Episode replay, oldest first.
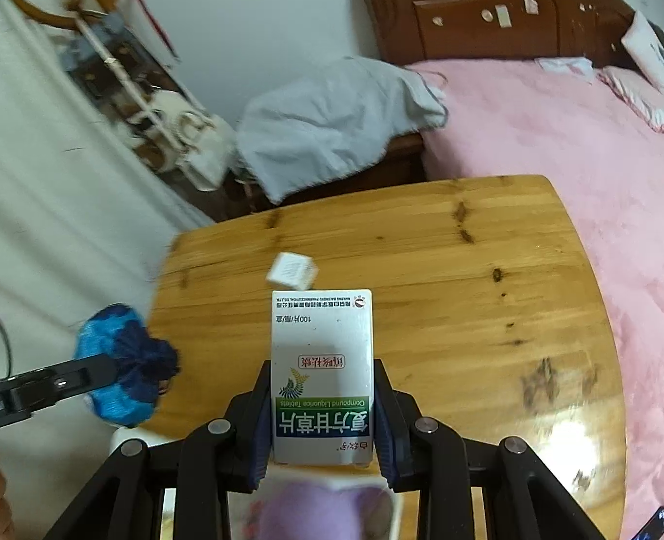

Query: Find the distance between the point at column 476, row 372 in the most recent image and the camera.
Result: 25.8 cm.
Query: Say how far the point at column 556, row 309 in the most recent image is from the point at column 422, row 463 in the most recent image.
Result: 29.5 cm.
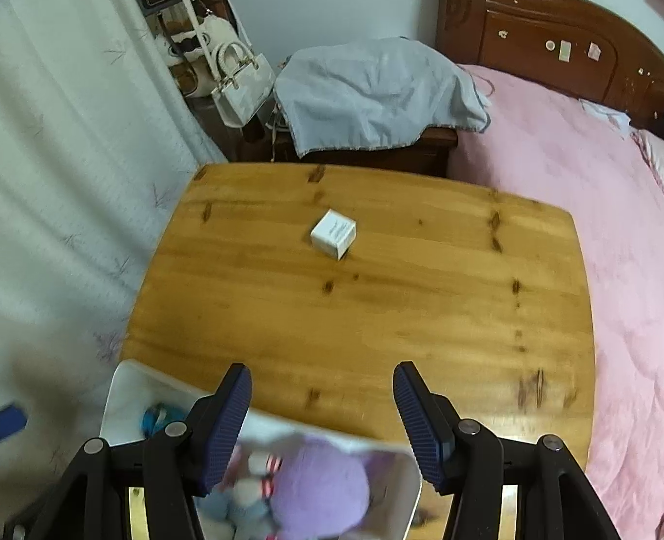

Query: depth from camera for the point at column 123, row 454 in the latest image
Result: 6.0 cm.
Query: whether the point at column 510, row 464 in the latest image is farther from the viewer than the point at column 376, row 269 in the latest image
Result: No.
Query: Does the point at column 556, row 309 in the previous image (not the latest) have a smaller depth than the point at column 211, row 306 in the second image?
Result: Yes.
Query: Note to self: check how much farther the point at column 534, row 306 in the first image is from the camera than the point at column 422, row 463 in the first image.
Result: 20.6 cm.
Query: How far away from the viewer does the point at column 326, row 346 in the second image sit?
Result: 33.3 cm.
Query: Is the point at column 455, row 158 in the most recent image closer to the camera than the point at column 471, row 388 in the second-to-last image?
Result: No.
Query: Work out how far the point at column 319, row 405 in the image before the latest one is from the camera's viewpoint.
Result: 9.0 cm.
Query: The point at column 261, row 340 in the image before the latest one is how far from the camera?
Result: 36.1 cm.
